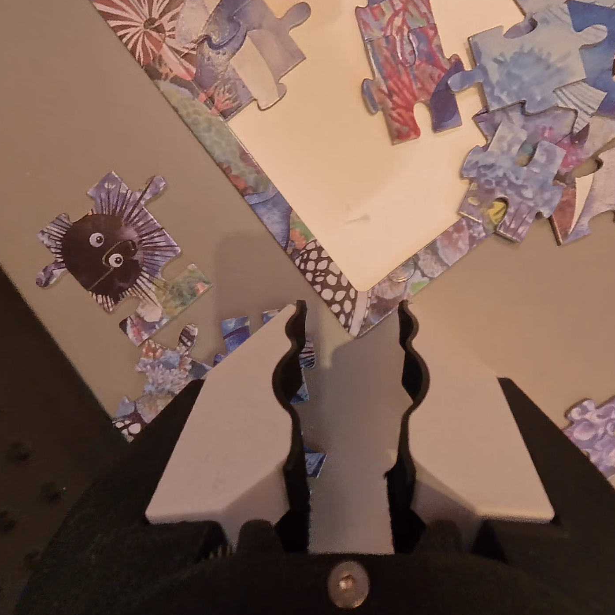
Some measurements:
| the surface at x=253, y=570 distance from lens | 49 mm |
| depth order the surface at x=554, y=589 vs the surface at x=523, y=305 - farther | the surface at x=523, y=305 |
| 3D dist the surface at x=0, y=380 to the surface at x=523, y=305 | 239 mm |
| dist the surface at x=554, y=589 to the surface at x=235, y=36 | 225 mm |
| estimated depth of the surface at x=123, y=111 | 187 mm |
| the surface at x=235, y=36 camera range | 182 mm |
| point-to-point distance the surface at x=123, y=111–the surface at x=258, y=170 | 67 mm |
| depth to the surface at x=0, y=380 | 168 mm |
